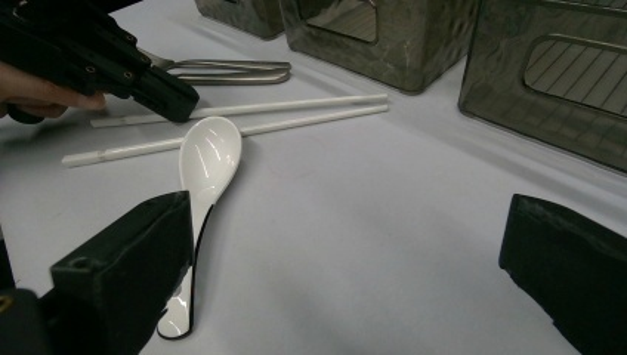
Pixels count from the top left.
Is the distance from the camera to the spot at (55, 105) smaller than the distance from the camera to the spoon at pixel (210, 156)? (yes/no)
no
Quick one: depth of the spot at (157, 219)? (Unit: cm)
approximately 7.1 cm
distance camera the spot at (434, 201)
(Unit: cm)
approximately 17.3 cm
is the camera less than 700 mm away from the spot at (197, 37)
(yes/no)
yes
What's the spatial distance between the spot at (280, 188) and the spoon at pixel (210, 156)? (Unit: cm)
approximately 5.1 cm
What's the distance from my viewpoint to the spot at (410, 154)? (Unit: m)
approximately 0.198 m
